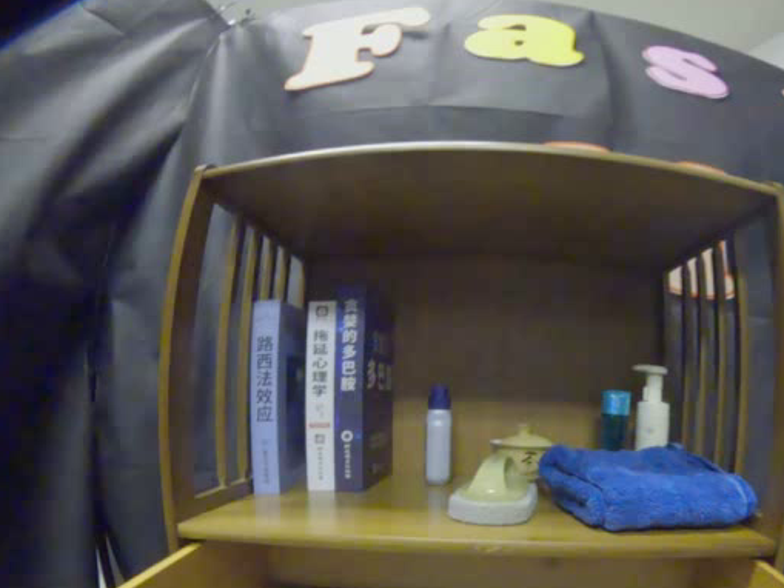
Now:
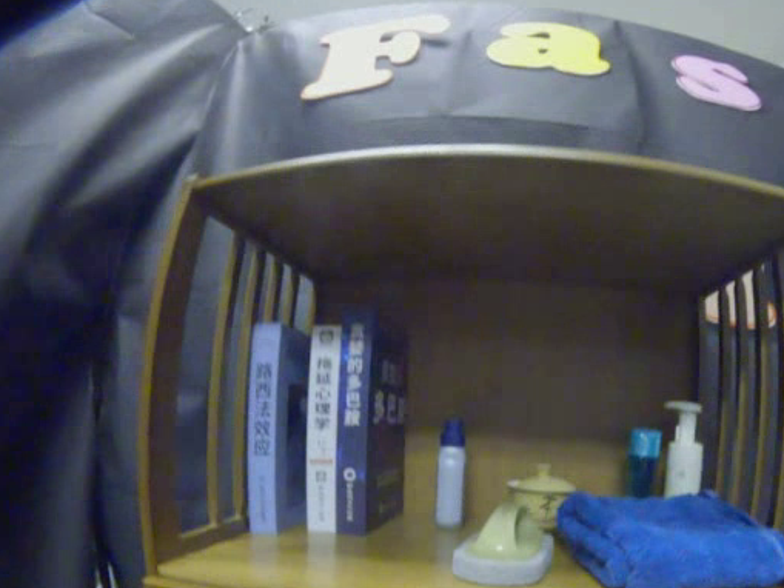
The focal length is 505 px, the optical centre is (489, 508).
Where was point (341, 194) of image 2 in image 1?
[339, 182]
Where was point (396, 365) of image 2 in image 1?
[385, 337]
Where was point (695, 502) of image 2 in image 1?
[663, 453]
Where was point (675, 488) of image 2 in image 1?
[644, 442]
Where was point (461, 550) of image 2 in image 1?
[455, 495]
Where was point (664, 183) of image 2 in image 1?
[631, 173]
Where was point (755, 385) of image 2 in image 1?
[714, 350]
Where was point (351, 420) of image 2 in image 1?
[347, 386]
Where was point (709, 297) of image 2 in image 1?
[673, 272]
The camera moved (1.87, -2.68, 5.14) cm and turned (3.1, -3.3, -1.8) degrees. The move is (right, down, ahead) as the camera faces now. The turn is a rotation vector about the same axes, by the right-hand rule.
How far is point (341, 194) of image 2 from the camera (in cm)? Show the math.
Match in image 1: (339, 182)
Lens distortion: too large to triangulate
Depth: about 34.4 cm
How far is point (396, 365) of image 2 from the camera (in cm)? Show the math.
Match in image 1: (385, 337)
Lens distortion: too large to triangulate
Depth: about 57.8 cm
